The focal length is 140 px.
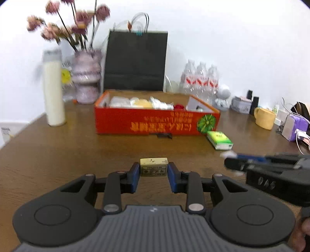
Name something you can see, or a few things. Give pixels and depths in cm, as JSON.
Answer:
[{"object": "tabletop", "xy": [58, 147], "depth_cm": 26.9}, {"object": "small yellow box", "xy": [154, 167], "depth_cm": 13.7}, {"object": "red box", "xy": [155, 122], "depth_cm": 34.5}]

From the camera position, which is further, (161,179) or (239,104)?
(239,104)

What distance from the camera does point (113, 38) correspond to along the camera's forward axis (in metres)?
0.489

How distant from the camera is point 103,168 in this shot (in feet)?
0.770

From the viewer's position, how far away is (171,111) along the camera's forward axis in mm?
338

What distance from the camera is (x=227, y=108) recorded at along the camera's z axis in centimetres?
77.3

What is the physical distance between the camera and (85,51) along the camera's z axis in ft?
1.562

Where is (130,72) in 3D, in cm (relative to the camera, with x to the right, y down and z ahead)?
(-9.5, -23.4, 55.3)

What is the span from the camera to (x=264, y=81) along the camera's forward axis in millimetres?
713

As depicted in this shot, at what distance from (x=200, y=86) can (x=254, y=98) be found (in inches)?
13.87

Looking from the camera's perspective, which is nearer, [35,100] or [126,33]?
[126,33]

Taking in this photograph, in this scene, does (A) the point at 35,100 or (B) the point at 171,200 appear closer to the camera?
(B) the point at 171,200

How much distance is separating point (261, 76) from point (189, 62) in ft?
1.736

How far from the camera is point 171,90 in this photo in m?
0.677

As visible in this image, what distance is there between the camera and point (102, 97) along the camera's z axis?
1.288ft

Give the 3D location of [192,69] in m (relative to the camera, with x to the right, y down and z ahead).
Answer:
(0.185, -0.297, 0.644)

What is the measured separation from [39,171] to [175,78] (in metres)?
0.671

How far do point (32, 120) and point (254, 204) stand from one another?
1038 mm
